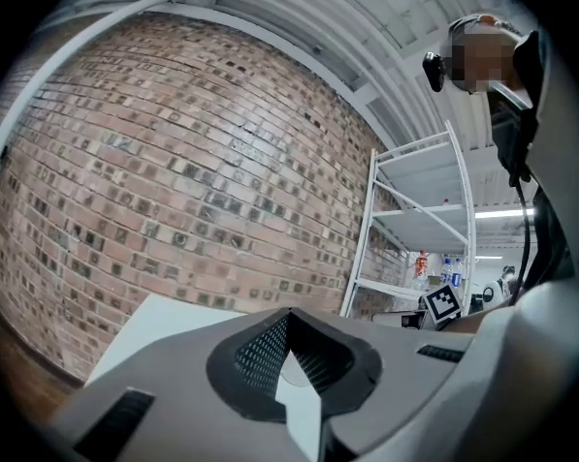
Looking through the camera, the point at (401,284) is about 1346 mm away.
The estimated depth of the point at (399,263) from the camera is 1304 mm.
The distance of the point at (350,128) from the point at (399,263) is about 1376 mm.
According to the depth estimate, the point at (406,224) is 813 mm from the camera.
